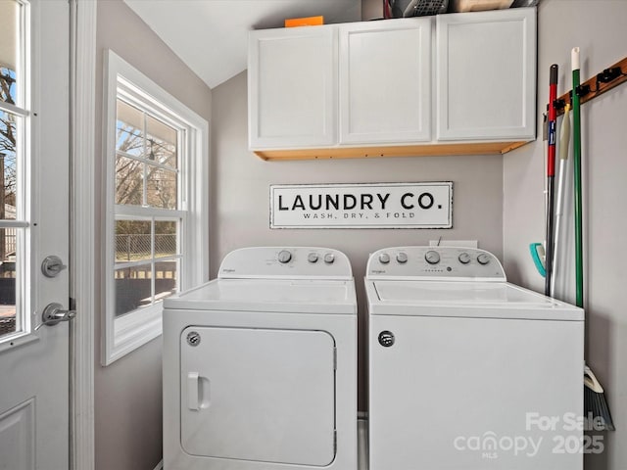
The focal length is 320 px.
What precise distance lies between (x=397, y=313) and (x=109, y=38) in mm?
1597

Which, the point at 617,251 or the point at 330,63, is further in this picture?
the point at 330,63

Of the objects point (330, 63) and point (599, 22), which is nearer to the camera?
point (599, 22)

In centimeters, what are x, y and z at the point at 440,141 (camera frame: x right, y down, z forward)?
(67, -50, 170)

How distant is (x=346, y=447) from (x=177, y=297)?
35.1 inches

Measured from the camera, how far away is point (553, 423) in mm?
1088

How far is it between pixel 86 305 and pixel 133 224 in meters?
0.54

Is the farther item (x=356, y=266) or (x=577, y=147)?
(x=356, y=266)

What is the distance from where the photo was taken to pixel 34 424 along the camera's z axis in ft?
3.44

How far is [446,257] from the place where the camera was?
1814mm

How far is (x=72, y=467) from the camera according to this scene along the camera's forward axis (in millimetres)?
1178

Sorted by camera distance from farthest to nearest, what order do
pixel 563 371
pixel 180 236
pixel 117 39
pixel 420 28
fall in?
pixel 180 236 > pixel 420 28 > pixel 117 39 > pixel 563 371

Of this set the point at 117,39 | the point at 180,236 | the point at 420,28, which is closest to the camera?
the point at 117,39

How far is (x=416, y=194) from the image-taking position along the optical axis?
2.07 m

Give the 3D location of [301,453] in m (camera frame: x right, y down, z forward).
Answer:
(-0.05, 0.83, 1.22)

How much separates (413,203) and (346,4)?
1.31m

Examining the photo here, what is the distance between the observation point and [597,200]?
118 cm

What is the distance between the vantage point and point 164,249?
1.93m

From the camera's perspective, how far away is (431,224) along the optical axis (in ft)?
6.77

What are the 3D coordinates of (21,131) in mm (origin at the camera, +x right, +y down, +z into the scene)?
(-918, -324, 1004)

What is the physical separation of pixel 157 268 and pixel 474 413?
1697mm

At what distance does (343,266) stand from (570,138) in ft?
4.03

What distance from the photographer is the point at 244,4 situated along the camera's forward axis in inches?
67.5
